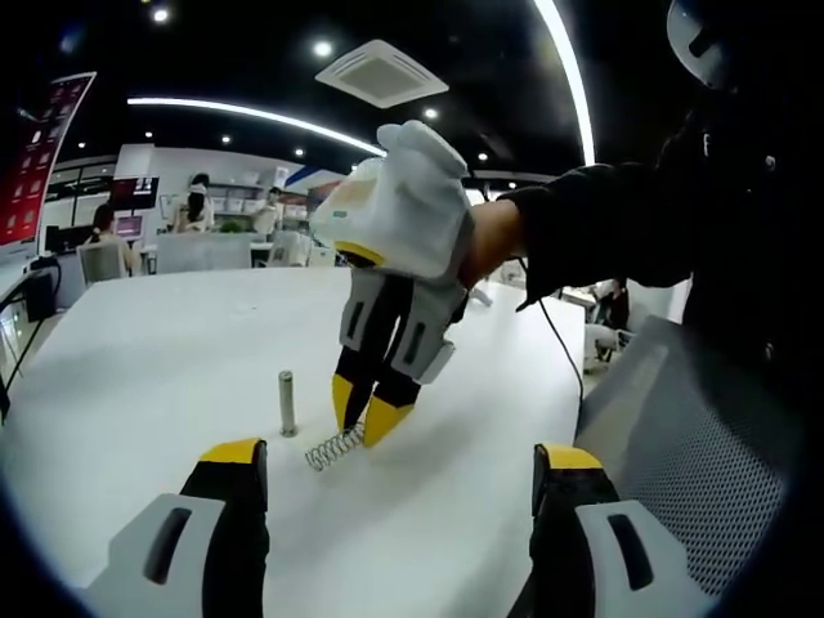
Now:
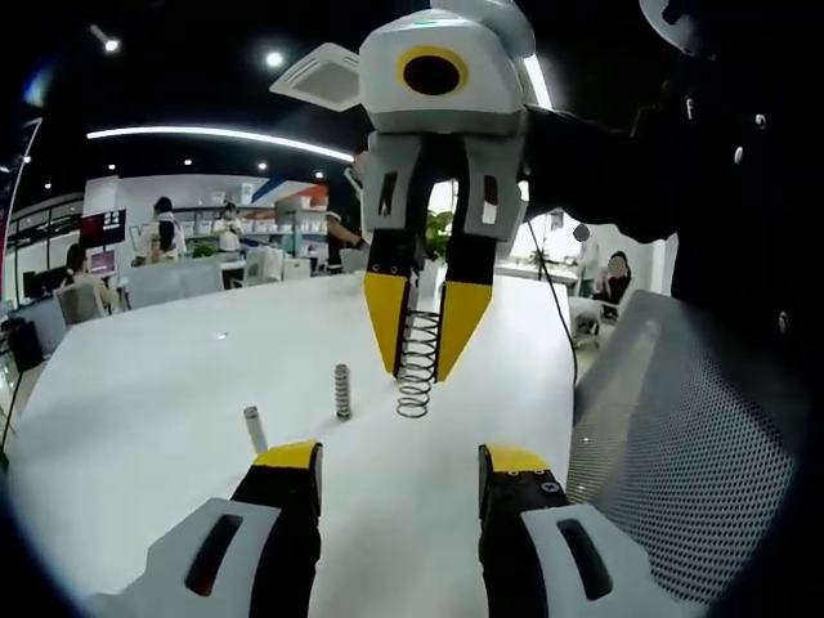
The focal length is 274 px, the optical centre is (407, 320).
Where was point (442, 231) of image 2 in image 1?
hidden
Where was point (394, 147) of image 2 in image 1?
moved
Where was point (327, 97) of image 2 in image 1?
[371, 92]
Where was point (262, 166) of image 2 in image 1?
[298, 152]
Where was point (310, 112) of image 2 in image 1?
[353, 105]
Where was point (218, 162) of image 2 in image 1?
[255, 143]
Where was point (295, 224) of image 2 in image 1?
hidden
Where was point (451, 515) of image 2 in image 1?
[452, 498]
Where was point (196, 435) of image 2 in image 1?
[215, 397]
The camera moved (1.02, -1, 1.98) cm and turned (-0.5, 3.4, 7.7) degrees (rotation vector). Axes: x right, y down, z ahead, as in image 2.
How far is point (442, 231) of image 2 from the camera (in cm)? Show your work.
Match in image 1: hidden, so can't triangulate
Estimated depth ~ 84.1 cm
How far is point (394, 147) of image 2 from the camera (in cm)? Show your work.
Match in image 1: it moved, so can't triangulate
Estimated depth ~ 12.7 cm
